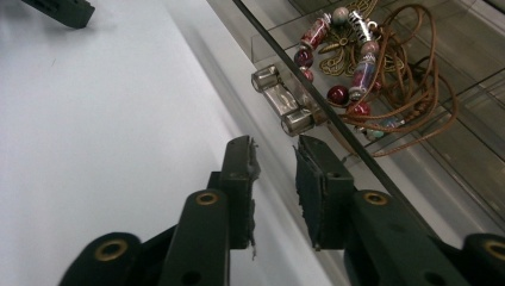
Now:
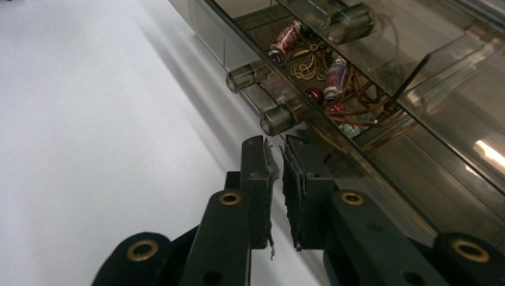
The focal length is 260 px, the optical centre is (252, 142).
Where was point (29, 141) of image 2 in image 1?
[148, 78]
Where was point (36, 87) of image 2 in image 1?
[147, 35]
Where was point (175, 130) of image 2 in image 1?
hidden
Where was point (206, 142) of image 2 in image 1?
hidden
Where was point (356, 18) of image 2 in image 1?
moved
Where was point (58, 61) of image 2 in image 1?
[163, 14]
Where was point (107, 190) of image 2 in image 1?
[220, 123]
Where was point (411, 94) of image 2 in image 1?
moved
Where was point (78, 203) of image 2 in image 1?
[196, 132]
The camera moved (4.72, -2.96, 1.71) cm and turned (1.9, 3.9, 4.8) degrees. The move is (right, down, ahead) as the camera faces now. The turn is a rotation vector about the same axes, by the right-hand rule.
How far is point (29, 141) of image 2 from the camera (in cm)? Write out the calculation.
Same point in image 1: (148, 78)
Lens distortion: small
Without the rotation = (148, 78) rotated by (-1.9, -3.9, -4.8) degrees = (123, 95)
Disparity in x = 123 - 29 = 94 px
Pixels from centre = 123 - 252 = -129 px
Depth = (focal length × move right - pixels from centre × move ahead) / disparity = (260 × 4.72 - (-129) × 1.71) / 94 = (1227.2 - (-220.59)) / 94 = 1447.79 / 94 = 15.4 cm
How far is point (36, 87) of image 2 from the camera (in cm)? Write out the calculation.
Same point in image 1: (147, 35)
Lens distortion: small
Without the rotation = (147, 35) rotated by (-1.9, -3.9, -4.8) degrees = (119, 52)
Disparity in x = 119 - 36 = 83 px
Pixels from centre = 119 - 252 = -133 px
Depth = (focal length × move right - pixels from centre × move ahead) / disparity = (260 × 4.72 - (-133) × 1.71) / 83 = (1227.2 - (-227.43)) / 83 = 1454.63 / 83 = 17.5 cm
